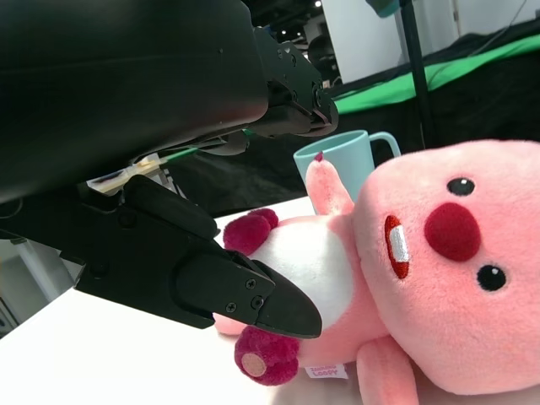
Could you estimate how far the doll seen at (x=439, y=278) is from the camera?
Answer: roughly 13.6 centimeters
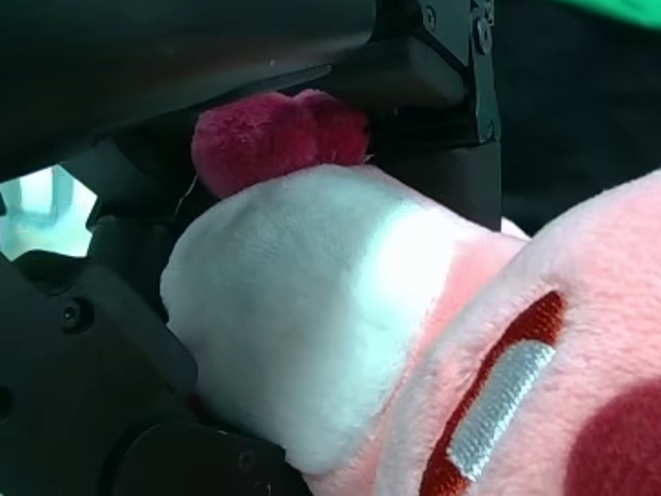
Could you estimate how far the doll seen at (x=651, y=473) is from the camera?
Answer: roughly 6.5 centimeters
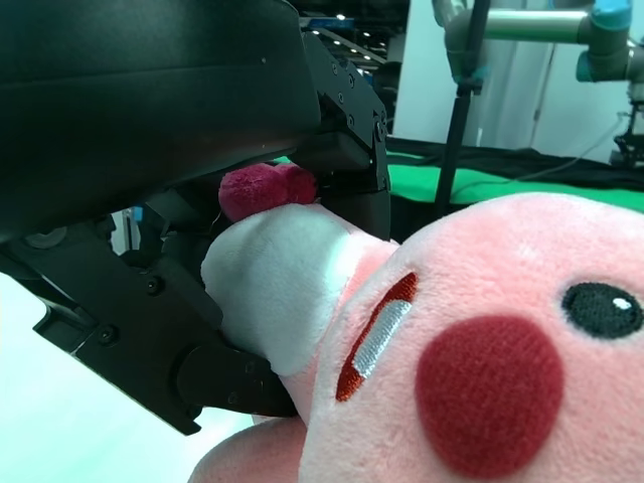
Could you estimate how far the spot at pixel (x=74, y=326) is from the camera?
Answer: roughly 7.5 centimeters
